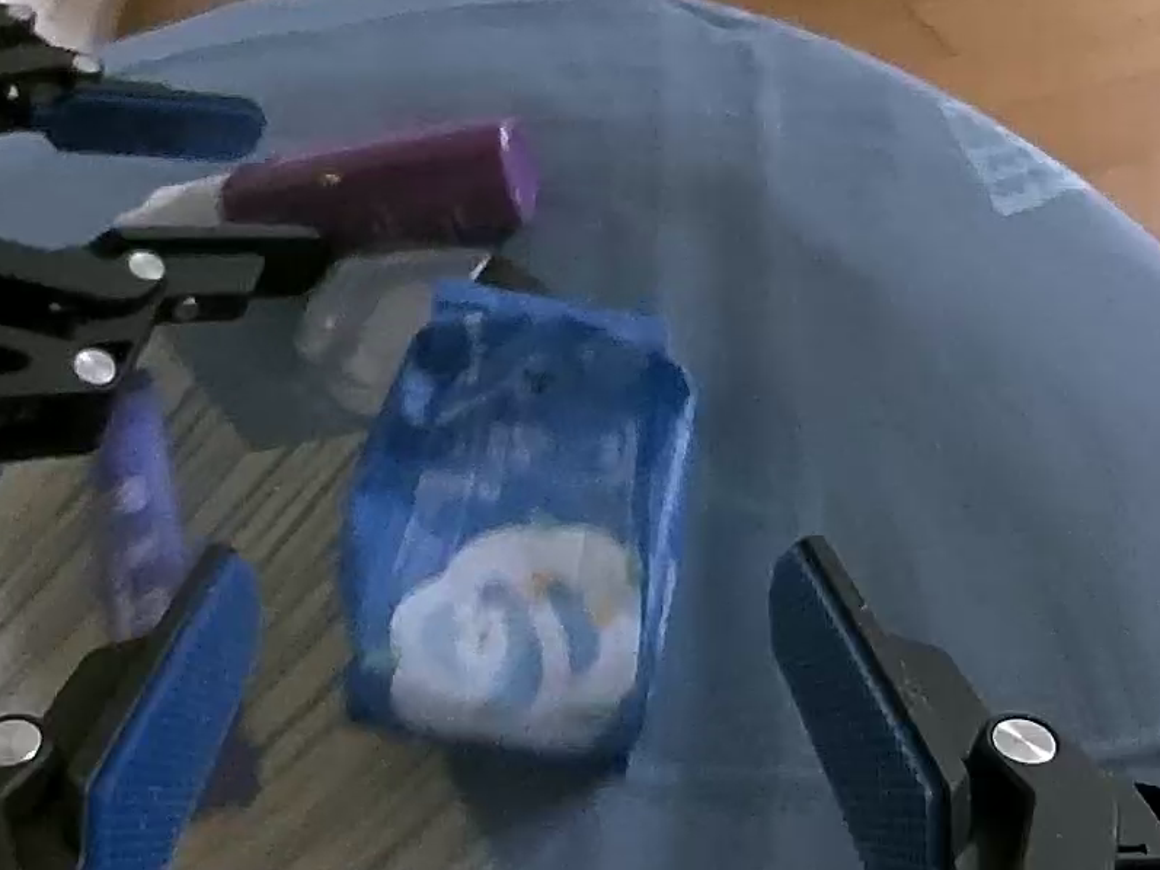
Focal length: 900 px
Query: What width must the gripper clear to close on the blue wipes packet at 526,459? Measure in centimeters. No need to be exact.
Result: About 5 centimeters
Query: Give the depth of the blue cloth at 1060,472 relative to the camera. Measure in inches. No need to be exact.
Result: About 5 inches
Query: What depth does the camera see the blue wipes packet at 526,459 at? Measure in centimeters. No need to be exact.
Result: About 14 centimeters
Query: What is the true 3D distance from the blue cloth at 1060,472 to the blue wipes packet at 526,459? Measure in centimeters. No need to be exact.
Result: About 9 centimeters
